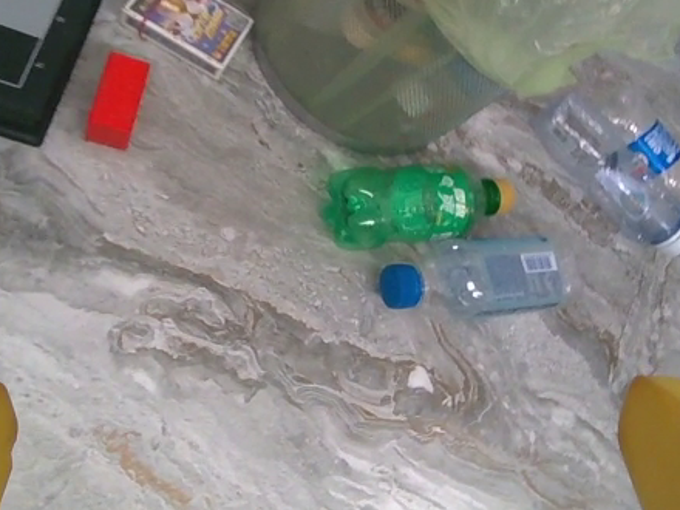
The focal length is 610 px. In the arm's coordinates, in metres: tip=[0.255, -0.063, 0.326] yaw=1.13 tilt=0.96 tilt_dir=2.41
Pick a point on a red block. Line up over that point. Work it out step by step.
Red block: at (124, 76)
Where the gripper would land: (109, 463)
Error right in the image ≈ -0.029 m (measured in the arm's xy plane; from this camera angle, the point appears right of the landing spot)
Error up in the image ≈ 0.246 m
Image right, in the arm's axes = (cos(yaw), sin(yaw)) = (cos(1.13), sin(1.13)) = (0.427, 0.904)
Image up, in the arm's axes = (-sin(yaw), cos(yaw)) = (-0.904, 0.427)
Move = error right × image right + error up × image up = -0.029 × (0.427, 0.904) + 0.246 × (-0.904, 0.427) = (-0.235, 0.079) m
New position = tip + move = (0.255, -0.063) + (-0.235, 0.079) = (0.020, 0.016) m
Distance to move = √((-0.235)² + 0.079²) = 0.248 m
Lined up before moving (within 0.02 m)? 0.248 ≥ 0.02, so no
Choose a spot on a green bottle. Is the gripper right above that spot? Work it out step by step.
Green bottle: at (416, 201)
Where the gripper would land: (109, 463)
Error right in the image ≈ 0.185 m
Error up in the image ≈ 0.178 m
Image right, in the arm's axes = (cos(yaw), sin(yaw)) = (cos(1.13), sin(1.13)) = (0.427, 0.904)
Image up, in the arm's axes = (-sin(yaw), cos(yaw)) = (-0.904, 0.427)
Move = error right × image right + error up × image up = 0.185 × (0.427, 0.904) + 0.178 × (-0.904, 0.427) = (-0.082, 0.243) m
New position = tip + move = (0.255, -0.063) + (-0.082, 0.243) = (0.173, 0.180) m
Distance to move = √((-0.082)² + 0.243²) = 0.256 m
Lined up (within 0.02 m)? 0.256 ≥ 0.02, so no
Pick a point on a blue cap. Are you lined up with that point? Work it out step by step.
Blue cap: at (402, 285)
Where the gripper would land: (109, 463)
Error right in the image ≈ 0.179 m
Error up in the image ≈ 0.119 m
Image right, in the arm's axes = (cos(yaw), sin(yaw)) = (cos(1.13), sin(1.13)) = (0.427, 0.904)
Image up, in the arm's axes = (-sin(yaw), cos(yaw)) = (-0.904, 0.427)
Move = error right × image right + error up × image up = 0.179 × (0.427, 0.904) + 0.119 × (-0.904, 0.427) = (-0.031, 0.213) m
New position = tip + move = (0.255, -0.063) + (-0.031, 0.213) = (0.224, 0.150) m
Distance to move = √((-0.031)² + 0.213²) = 0.215 m
Lined up (within 0.02 m)? 0.215 ≥ 0.02, so no
